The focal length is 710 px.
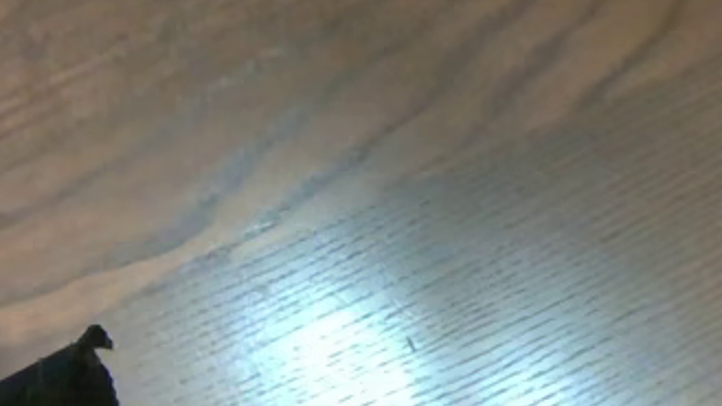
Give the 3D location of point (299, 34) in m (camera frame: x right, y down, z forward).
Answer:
(-0.021, -0.060, 0.254)

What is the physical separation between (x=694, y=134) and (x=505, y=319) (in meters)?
0.103

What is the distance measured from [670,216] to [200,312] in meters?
0.188

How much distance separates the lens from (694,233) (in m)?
0.269

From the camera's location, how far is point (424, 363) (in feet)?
0.971

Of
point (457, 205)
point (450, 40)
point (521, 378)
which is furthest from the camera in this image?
point (521, 378)

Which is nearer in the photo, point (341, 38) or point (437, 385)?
point (341, 38)

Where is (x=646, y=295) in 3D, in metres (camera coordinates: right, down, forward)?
(0.115, 0.037, 0.279)

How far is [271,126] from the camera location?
0.873 ft

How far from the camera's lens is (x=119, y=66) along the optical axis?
0.863ft

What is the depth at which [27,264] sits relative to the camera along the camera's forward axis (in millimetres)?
293

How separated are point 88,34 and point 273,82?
0.066m

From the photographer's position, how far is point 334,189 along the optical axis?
0.273m

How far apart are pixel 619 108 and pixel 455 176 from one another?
6.6 centimetres

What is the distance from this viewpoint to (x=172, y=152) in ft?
0.895

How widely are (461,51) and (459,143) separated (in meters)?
0.034

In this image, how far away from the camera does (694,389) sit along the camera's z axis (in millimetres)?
292

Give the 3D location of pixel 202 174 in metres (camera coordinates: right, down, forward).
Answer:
(-0.058, -0.011, 0.275)

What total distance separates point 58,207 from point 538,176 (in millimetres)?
181

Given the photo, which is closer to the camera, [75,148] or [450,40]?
[450,40]

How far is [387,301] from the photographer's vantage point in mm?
287

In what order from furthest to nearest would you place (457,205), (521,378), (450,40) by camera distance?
(521,378) → (457,205) → (450,40)

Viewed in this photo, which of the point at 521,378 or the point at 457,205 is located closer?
the point at 457,205
